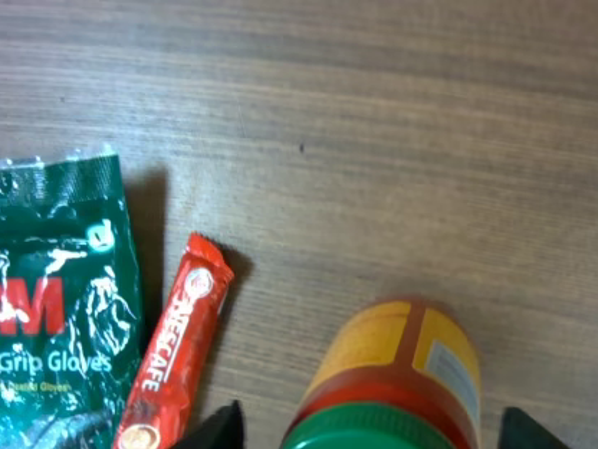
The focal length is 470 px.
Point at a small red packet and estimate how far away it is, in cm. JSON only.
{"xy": [160, 405], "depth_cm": 22.8}
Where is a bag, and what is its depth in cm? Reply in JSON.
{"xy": [28, 297], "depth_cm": 23.8}
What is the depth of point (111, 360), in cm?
23.4
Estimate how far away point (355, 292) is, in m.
0.23
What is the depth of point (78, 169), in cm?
23.0
